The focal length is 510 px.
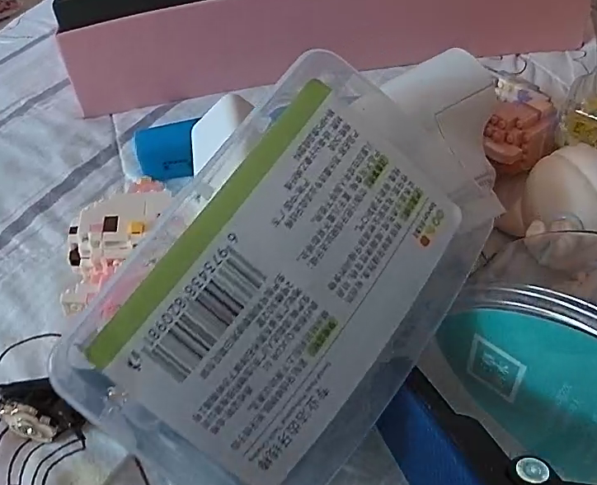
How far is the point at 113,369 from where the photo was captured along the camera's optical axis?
0.267 feet

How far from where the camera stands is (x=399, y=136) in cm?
10.7

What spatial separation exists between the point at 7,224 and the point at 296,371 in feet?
0.44

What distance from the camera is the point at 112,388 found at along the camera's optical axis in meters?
0.08

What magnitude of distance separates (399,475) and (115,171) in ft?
0.49

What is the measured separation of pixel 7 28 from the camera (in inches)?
11.62

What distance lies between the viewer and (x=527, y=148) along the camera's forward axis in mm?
171

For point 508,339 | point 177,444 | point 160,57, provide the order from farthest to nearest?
point 160,57, point 508,339, point 177,444

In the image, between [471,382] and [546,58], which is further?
[546,58]

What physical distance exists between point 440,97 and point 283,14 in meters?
0.10

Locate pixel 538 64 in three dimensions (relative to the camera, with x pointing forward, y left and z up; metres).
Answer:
(0.242, -0.135, 0.090)

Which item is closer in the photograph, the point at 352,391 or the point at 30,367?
the point at 352,391

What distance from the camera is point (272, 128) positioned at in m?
0.10

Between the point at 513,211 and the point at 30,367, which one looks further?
the point at 513,211

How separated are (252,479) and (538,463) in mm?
54

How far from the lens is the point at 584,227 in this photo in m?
0.14

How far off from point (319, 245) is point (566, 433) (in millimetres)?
74

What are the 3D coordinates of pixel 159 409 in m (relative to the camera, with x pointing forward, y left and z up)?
(0.083, 0.023, -0.029)

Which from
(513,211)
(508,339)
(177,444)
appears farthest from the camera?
(513,211)

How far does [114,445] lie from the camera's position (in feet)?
0.38

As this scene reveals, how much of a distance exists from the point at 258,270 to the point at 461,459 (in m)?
0.05

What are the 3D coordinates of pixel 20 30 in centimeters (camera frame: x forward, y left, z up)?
(28.8, 18.4, 14.7)

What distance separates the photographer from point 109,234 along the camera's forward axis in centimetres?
13.7
